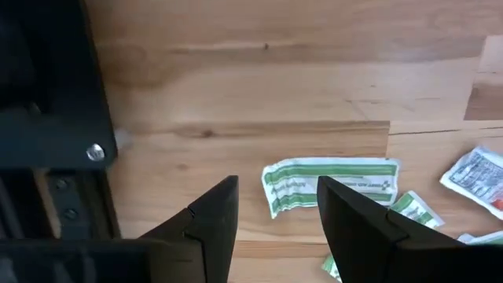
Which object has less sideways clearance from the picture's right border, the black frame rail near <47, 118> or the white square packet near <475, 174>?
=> the white square packet
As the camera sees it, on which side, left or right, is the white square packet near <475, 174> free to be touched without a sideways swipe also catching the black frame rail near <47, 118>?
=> right
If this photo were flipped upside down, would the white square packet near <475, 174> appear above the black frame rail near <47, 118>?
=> yes
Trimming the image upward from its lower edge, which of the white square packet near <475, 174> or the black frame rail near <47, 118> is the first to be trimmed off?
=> the white square packet
